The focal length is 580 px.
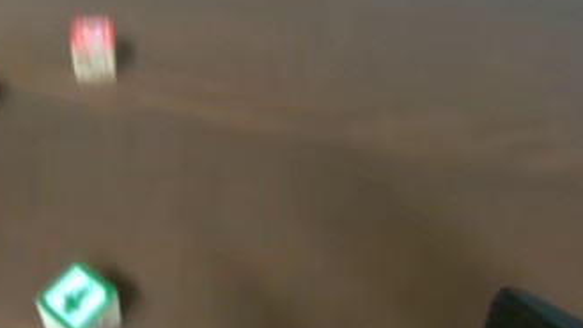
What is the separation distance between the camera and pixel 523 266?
1.206 ft

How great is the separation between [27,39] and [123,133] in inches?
5.03

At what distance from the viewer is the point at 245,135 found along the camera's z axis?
0.396m

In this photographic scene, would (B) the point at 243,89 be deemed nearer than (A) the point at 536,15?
Yes

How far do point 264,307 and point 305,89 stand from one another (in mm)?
178

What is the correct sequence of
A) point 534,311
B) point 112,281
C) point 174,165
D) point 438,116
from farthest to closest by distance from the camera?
point 438,116 → point 174,165 → point 112,281 → point 534,311

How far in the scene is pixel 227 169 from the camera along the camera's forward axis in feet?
1.232

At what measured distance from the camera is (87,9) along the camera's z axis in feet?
1.491

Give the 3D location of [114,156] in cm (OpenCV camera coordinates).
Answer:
(-11.7, -0.5, 36.6)

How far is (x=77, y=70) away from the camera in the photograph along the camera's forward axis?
399 mm

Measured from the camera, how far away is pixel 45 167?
1.152 ft

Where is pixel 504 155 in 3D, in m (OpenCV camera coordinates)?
(0.143, -0.007, 0.424)

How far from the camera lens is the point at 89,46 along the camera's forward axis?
38.7 centimetres

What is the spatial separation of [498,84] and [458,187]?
0.118m

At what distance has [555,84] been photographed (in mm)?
481

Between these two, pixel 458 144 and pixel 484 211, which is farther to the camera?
pixel 458 144

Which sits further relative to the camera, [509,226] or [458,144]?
[458,144]

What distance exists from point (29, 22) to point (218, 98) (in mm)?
173

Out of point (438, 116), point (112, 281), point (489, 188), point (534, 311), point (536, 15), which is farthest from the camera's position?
point (536, 15)

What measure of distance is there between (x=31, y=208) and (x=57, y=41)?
0.158 meters

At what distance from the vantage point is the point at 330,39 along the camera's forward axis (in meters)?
0.477

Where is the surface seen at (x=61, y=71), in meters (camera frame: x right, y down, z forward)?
(-0.172, -0.069, 0.405)

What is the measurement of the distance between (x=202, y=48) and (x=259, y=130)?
0.093m
